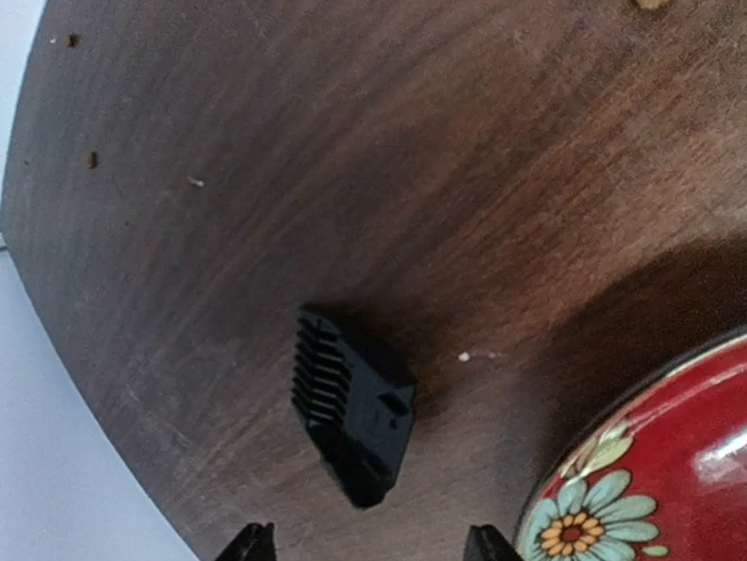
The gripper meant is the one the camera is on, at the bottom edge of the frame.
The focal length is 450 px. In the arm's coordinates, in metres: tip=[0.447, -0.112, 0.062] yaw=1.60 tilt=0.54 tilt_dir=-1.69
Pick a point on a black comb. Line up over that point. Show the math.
Black comb: at (355, 386)
Spot straight below the gripper: (452, 439)
Offset right in the image ≈ -0.027 m
Offset up in the image ≈ 0.018 m
Image right, in the arm's axes = (cos(yaw), sin(yaw)) = (cos(1.60), sin(1.60)) = (-0.029, 1.000)
Image up, in the arm's axes = (-sin(yaw), cos(yaw)) = (-1.000, -0.029)
Move = offset right * image right + offset up * image up = -0.027 * (-0.029, 1.000) + 0.018 * (-1.000, -0.029) = (-0.017, -0.028) m
Goal = tip + move = (0.447, -0.112) + (-0.017, -0.028) = (0.430, -0.140) m
Distance to move = sqrt((-0.017)^2 + (-0.028)^2) = 0.033 m
Lined up already (within 0.02 m)? 0.033 >= 0.02, so no
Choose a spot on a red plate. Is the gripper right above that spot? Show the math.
Red plate: at (653, 525)
Spot straight below the gripper: (452, 439)
Offset right in the image ≈ 0.067 m
Offset up in the image ≈ -0.009 m
Image right, in the arm's axes = (cos(yaw), sin(yaw)) = (cos(1.60), sin(1.60)) = (-0.029, 1.000)
Image up, in the arm's axes = (-sin(yaw), cos(yaw)) = (-1.000, -0.029)
Move = offset right * image right + offset up * image up = 0.067 * (-0.029, 1.000) + (-0.009) * (-1.000, -0.029) = (0.007, 0.067) m
Goal = tip + move = (0.447, -0.112) + (0.007, 0.067) = (0.454, -0.045) m
Distance to move = sqrt(0.007^2 + 0.067^2) = 0.067 m
Lined up (within 0.02 m)? 0.067 >= 0.02, so no
